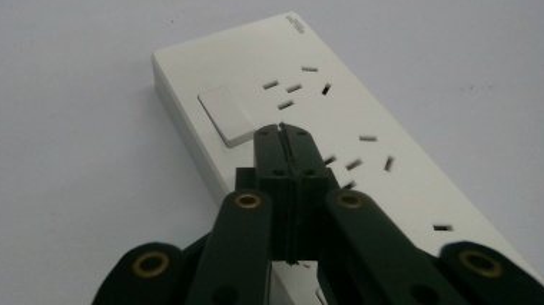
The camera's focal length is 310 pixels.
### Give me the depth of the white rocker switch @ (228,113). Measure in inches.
5.2

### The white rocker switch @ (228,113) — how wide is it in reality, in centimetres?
1.4

